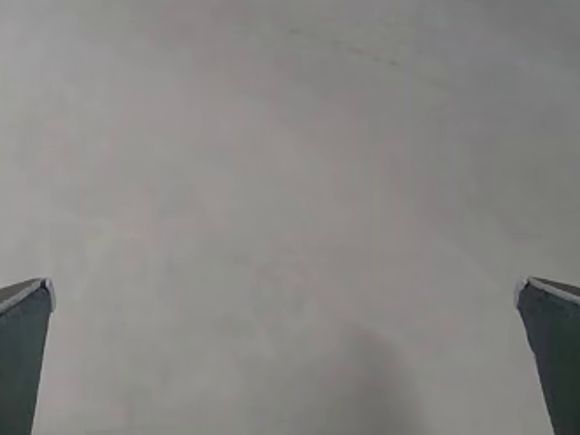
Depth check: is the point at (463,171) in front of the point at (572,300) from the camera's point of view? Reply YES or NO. NO.
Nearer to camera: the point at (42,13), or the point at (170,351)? point at (170,351)
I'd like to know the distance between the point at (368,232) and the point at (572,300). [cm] 6.5
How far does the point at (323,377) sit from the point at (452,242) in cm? 4.8
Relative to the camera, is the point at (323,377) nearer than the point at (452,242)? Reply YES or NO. YES.
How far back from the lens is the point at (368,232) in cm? 15.2
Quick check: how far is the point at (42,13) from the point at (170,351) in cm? 9.9
